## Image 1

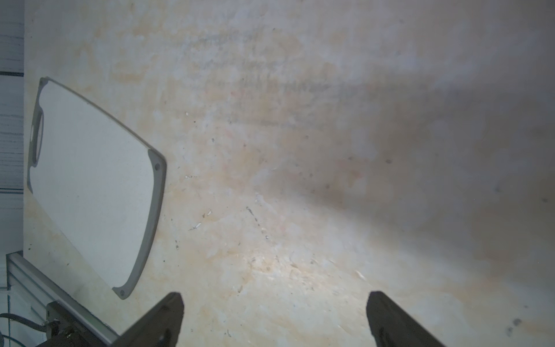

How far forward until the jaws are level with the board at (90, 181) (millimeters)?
Approx. 185 millimetres.
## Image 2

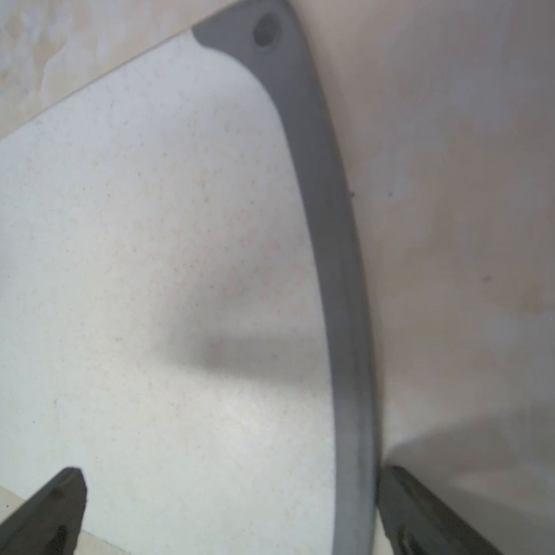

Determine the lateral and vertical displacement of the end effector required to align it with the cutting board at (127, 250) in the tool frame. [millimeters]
Slide 42 millimetres to the left and 44 millimetres up.
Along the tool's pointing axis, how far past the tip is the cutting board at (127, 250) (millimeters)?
54 millimetres.
